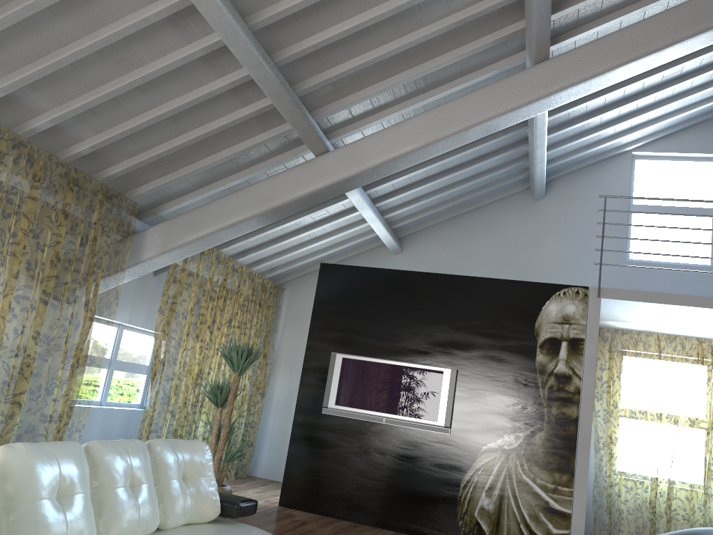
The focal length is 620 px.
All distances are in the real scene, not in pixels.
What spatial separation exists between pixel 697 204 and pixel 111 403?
293 inches

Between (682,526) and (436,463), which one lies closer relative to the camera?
(436,463)

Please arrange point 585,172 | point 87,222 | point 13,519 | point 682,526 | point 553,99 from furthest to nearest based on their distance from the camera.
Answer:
point 682,526 > point 87,222 > point 585,172 > point 553,99 > point 13,519

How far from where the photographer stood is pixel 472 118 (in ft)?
16.8

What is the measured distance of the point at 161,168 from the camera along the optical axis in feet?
17.8

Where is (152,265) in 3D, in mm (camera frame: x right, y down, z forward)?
(-1916, -16, 5809)

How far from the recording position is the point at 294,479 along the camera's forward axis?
20.9 ft

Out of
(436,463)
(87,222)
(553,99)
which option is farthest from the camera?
(87,222)

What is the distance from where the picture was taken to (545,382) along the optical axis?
19.5 feet

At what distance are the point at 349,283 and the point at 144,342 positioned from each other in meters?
2.71

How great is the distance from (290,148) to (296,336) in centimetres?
353

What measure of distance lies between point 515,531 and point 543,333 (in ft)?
6.13

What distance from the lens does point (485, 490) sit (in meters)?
5.86

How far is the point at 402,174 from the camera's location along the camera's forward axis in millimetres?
6772

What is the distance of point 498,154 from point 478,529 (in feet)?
12.9

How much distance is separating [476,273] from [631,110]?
8.73ft

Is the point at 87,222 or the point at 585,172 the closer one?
the point at 585,172

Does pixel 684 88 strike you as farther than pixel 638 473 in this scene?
No

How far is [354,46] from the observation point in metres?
4.66

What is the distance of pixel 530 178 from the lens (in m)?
7.76

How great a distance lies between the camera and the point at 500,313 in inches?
246

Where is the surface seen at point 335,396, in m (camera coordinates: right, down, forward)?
(-0.22, 1.34, 6.44)

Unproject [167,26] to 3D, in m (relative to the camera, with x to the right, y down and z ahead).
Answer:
(-1.21, -1.55, 3.96)
